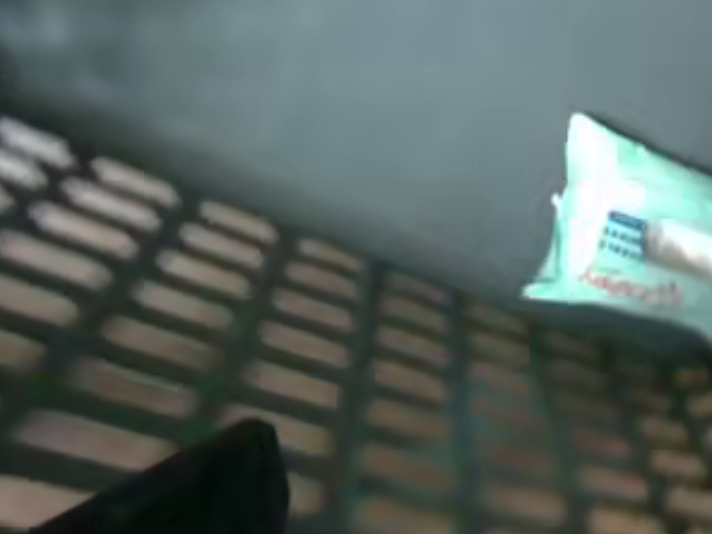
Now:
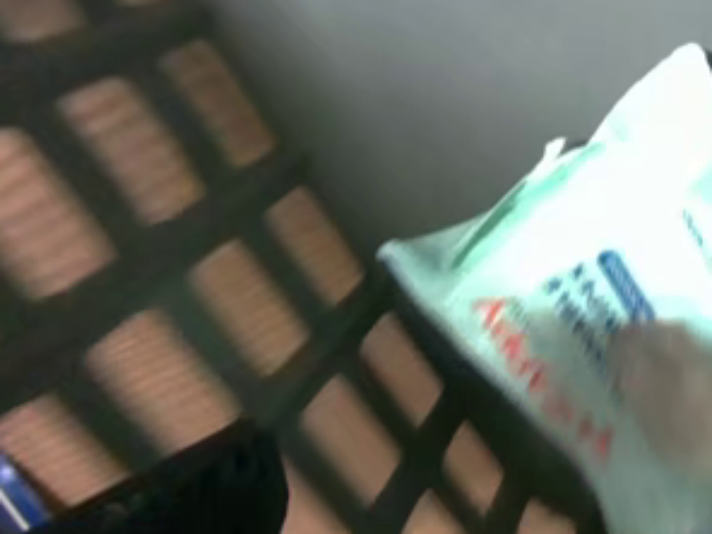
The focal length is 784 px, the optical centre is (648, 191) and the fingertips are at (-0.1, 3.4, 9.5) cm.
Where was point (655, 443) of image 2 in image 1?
[692, 273]
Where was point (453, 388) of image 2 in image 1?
[594, 343]
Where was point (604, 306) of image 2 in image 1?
[627, 236]
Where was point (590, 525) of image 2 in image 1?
[703, 357]
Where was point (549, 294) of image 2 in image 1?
[603, 249]
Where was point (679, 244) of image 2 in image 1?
[633, 188]
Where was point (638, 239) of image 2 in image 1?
[617, 199]
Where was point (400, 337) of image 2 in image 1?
[554, 334]
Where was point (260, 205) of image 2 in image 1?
[465, 336]
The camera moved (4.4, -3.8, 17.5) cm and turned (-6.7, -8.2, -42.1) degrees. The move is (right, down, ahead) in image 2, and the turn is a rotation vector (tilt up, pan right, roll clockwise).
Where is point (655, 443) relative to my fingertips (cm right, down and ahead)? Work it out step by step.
In image 1: (692, 273)
Lens distortion: small
Corrected for the turn = (692, 273) rotated by (6.7, 8.2, 42.1) degrees = (761, 237)
Disparity in y = 237 - 443 = -206 px
Pixels from centre = 237 - 191 = 46 px
Depth = (focal length × move down - pixels from centre × move ahead) / disparity = (784 × (-3.8) - 46 × 17.5) / (-206) = (-2979.2 - 805) / (-206) = -3784.2 / (-206) = 18.4 cm
Right of the camera = (x - centre x) × depth / focal length = (655 - 648) × 18.4 / 784 = 0.2 cm
Down from the camera = (y - centre y) × depth / focal length = (443 - 191) × 18.4 / 784 = 5.9 cm
From the fingertips = (right, down, depth) - fingertips = (0.2, 5.9, 18.4) - (-0.1, 3.4, 9.5) = (0.3, 2.5, 8.9) cm
Would closing now pinch that exact spot? no
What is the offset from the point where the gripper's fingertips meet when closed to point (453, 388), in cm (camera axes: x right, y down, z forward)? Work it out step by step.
In image 1: (594, 343)
Lens distortion: small
Corrected for the turn = (594, 343) rotated by (6.7, 8.2, 42.1) degrees = (642, 222)
Disparity in x = 642 - 453 = 189 px
Pixels from centre = 642 - 648 = -6 px
Depth = (focal length × move right - pixels from centre × move ahead) / disparity = (784 × 4.4 - (-6) × 17.5) / 189 = (3449.6 - (-105)) / 189 = 3554.6 / 189 = 18.8 cm
Right of the camera = (x - centre x) × depth / focal length = (453 - 648) × 18.8 / 784 = -4.7 cm
Down from the camera = (y - centre y) × depth / focal length = (388 - 191) × 18.8 / 784 = 4.7 cm
From the fingertips = (right, down, depth) - fingertips = (-4.7, 4.7, 18.8) - (-0.1, 3.4, 9.5) = (-4.6, 1.3, 9.3) cm
Would closing now pinch that exact spot? no
